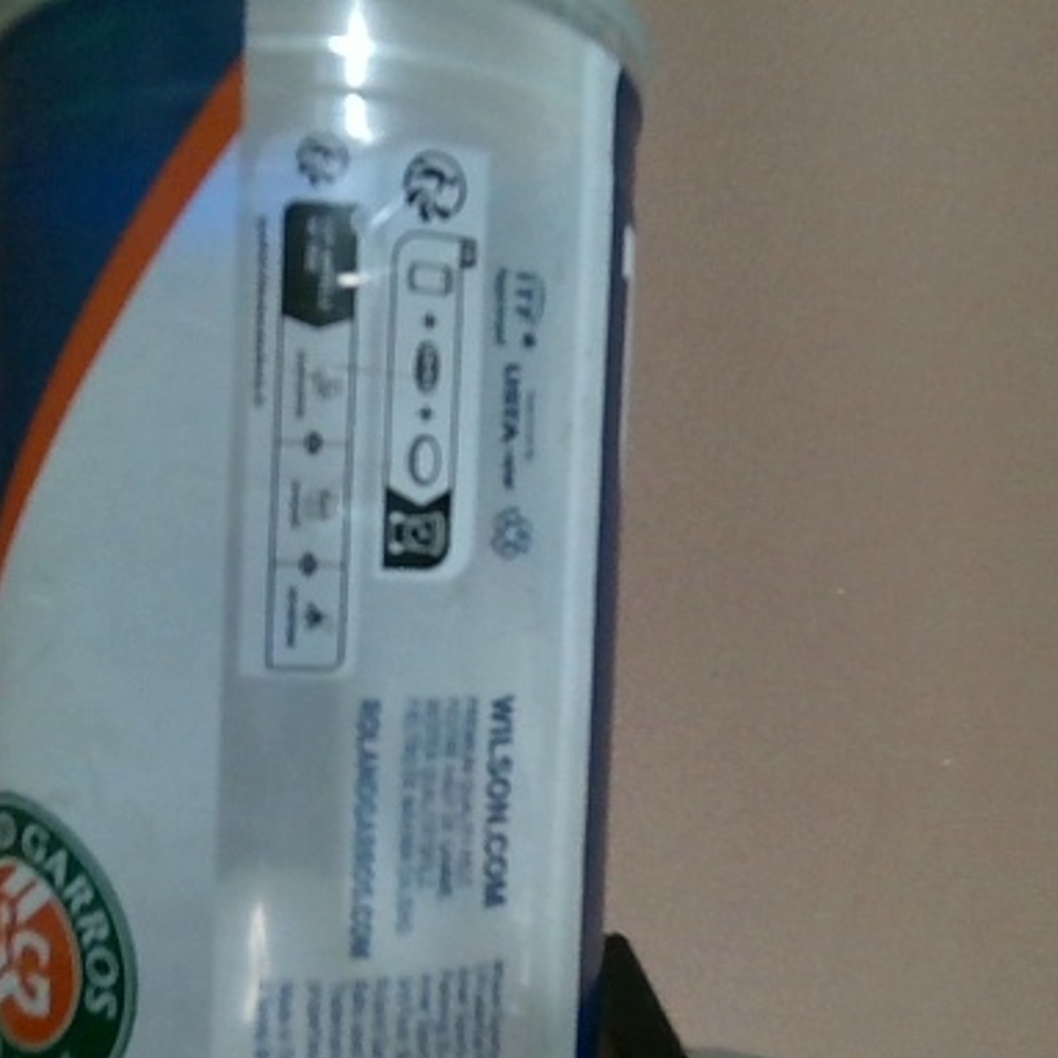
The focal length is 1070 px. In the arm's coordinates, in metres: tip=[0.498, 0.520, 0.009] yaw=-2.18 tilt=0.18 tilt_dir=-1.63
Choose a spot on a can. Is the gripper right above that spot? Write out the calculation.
Can: at (310, 189)
Where the gripper would land: (306, 1004)
Offset right in the picture ≈ -0.005 m
Offset up in the picture ≈ 0.099 m
Picture right, in the arm's axes = (cos(yaw), sin(yaw)) = (cos(-2.18), sin(-2.18)) = (-0.572, -0.820)
Picture up, in the arm's axes = (-sin(yaw), cos(yaw)) = (0.820, -0.572)
Move = offset right × picture right + offset up × picture up = -0.005 × (-0.572, -0.820) + 0.099 × (0.820, -0.572) = (0.084, -0.053) m
Goal = tip + move = (0.498, 0.520) + (0.084, -0.053) = (0.582, 0.467) m
Distance to move = √(0.084² + (-0.053)²) = 0.099 m
Lined up (within 0.02 m)? 0.099 ≥ 0.02, so no
